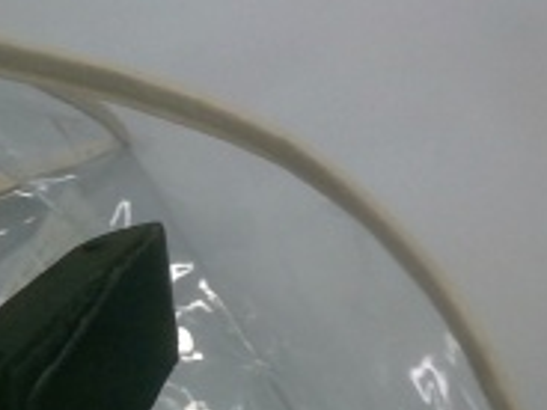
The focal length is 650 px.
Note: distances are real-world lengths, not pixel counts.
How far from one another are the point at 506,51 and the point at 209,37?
0.718 ft

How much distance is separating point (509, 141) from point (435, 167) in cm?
6.7

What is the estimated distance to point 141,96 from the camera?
165mm

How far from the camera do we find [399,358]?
13.73 inches

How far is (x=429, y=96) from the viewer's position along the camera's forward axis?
0.430 m

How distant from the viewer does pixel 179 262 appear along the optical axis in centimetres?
34.9

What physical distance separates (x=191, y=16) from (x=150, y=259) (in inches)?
13.75

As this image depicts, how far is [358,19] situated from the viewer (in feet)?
1.463

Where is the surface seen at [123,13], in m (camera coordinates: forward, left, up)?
(0.407, 0.087, 0.114)

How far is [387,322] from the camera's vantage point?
0.356 meters

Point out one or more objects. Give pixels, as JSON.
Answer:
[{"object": "cord handle", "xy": [248, 147]}]

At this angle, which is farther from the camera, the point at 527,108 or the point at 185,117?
the point at 527,108

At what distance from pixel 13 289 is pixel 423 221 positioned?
0.729 ft

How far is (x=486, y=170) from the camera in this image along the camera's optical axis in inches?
16.28

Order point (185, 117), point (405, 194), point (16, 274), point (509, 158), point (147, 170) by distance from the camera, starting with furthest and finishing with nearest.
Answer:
point (509, 158), point (405, 194), point (147, 170), point (16, 274), point (185, 117)

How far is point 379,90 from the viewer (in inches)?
16.66

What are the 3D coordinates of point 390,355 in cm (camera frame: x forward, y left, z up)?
(34.8, -6.5, -8.3)

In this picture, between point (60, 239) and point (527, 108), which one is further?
point (527, 108)
